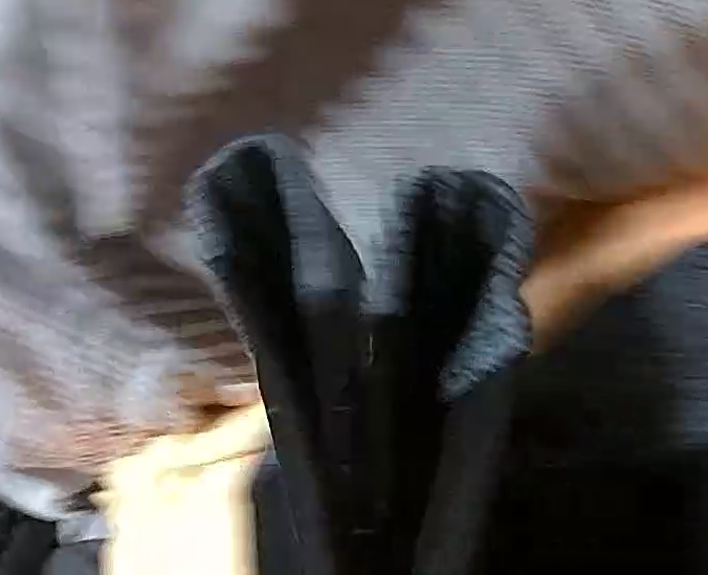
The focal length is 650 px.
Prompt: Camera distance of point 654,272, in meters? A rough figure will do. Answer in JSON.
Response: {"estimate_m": 0.18}

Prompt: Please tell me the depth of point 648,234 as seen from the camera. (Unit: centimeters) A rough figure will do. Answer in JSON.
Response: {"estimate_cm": 19}

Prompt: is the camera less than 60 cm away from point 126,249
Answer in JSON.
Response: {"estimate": true}

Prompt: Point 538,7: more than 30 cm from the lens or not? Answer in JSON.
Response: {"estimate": false}

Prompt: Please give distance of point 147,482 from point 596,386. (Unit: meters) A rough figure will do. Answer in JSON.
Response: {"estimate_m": 0.39}

